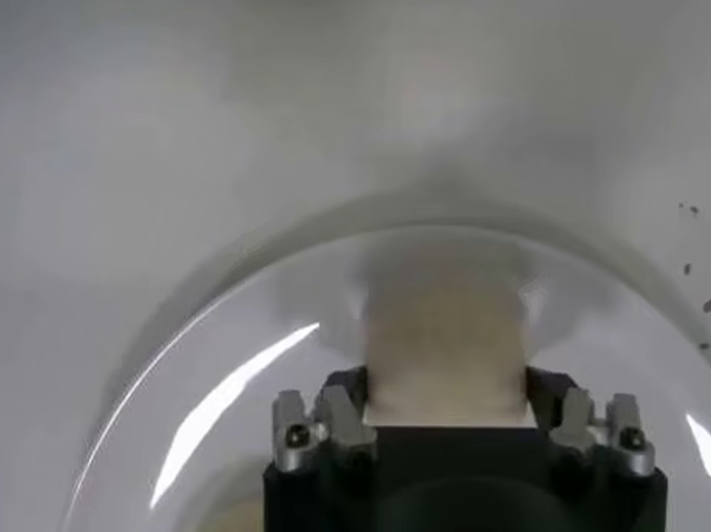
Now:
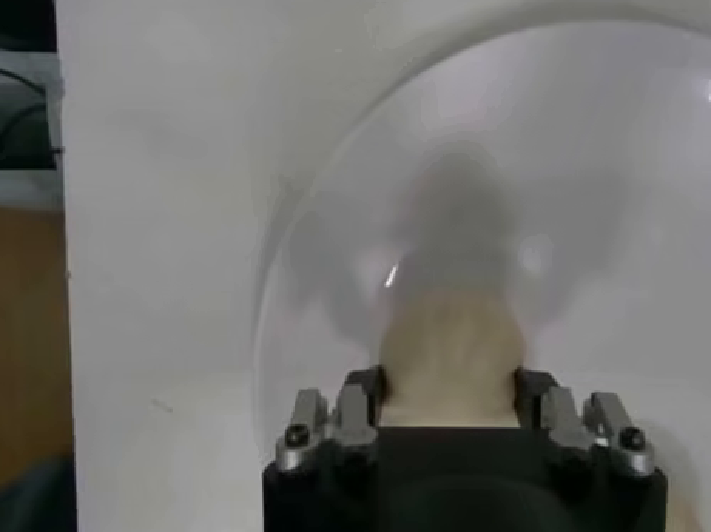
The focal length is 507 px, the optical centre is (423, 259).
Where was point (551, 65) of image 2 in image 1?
[370, 266]
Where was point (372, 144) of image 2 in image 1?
[188, 359]
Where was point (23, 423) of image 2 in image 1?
out of view
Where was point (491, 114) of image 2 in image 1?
[314, 317]
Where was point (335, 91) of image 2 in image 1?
[163, 294]
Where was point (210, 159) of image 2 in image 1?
[33, 372]
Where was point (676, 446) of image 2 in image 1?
out of view
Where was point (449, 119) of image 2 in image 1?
[270, 326]
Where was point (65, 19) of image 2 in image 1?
out of view
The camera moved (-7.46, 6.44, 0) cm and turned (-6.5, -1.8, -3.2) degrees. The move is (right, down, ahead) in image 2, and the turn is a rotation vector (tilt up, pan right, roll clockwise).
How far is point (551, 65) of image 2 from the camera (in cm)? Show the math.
Match in image 1: (370, 266)
Lens distortion: small
Without the rotation = (370, 266) rotated by (6.5, 1.8, 3.2) degrees = (387, 206)
Parallax in x = 387 - 551 = -164 px
Pixels from centre = 387 - 423 = -36 px
Depth = (focal length * move right - pixels from centre * move ahead) / parallax = (507 * (-7.46) - (-36) * 0) / (-164) = (-3782.22 - 0) / (-164) = -3782.22 / (-164) = 23.1 cm
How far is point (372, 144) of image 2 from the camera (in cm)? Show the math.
Match in image 1: (188, 359)
Lens distortion: small
Without the rotation = (188, 359) rotated by (6.5, 1.8, 3.2) degrees = (207, 287)
Parallax in x = 207 - 372 = -165 px
Pixels from centre = 207 - 423 = -216 px
Depth = (focal length * move right - pixels from centre * move ahead) / parallax = (507 * (-7.46) - (-216) * 0) / (-165) = (-3782.22 - 0) / (-165) = -3782.22 / (-165) = 22.9 cm
